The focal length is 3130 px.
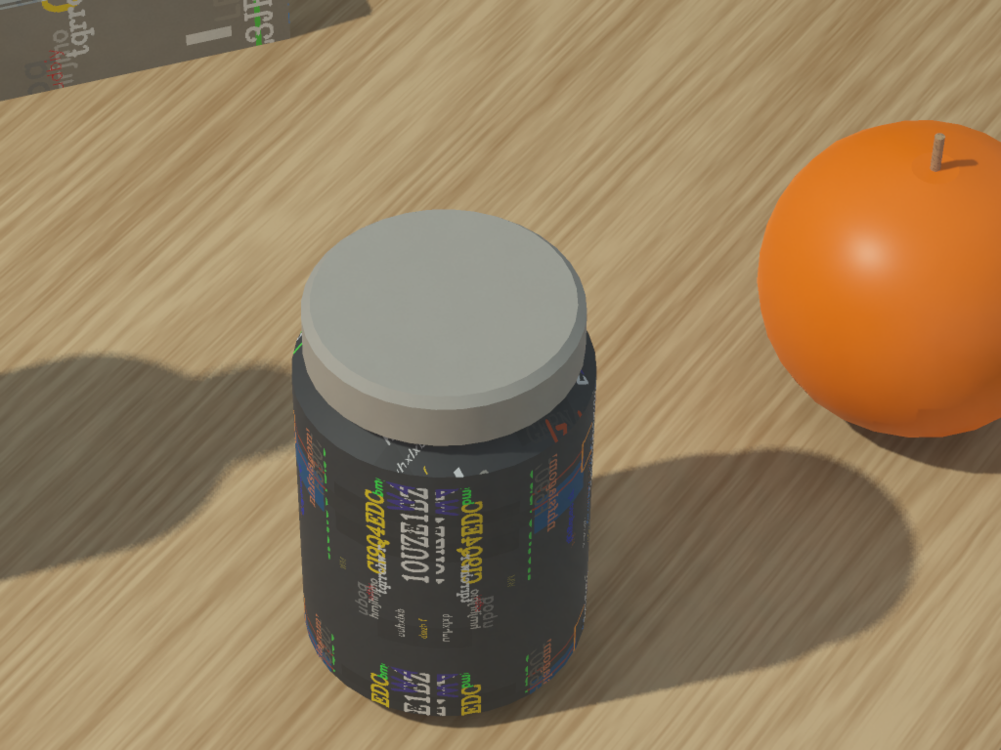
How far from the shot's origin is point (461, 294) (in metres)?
0.676

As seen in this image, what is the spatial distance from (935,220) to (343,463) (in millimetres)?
165

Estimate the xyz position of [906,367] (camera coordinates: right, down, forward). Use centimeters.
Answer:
(9.7, -0.2, 75.0)

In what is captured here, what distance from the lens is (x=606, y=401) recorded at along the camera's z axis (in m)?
0.803

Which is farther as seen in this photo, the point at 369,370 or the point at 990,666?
the point at 990,666

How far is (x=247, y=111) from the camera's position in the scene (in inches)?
34.69

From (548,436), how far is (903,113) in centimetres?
25.1

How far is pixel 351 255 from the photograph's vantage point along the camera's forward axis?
2.244 ft

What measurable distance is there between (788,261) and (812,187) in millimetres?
20

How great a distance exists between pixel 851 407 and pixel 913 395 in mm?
19

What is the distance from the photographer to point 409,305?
0.673m

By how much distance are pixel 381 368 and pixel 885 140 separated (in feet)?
0.557

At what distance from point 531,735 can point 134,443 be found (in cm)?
13.6

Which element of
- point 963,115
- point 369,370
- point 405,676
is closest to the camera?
point 369,370

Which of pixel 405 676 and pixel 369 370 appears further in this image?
pixel 405 676

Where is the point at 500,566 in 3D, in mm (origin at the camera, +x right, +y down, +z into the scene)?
(0, 42, 690)

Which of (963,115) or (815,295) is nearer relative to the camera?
(815,295)

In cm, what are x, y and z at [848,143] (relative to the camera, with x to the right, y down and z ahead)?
(8.6, -5.7, 77.3)

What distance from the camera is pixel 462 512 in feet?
2.210

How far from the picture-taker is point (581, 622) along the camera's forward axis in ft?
2.419

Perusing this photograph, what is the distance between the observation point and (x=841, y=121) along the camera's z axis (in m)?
0.881

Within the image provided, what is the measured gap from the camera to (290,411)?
80.0cm

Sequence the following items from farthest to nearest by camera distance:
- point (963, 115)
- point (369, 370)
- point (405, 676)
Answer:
1. point (963, 115)
2. point (405, 676)
3. point (369, 370)
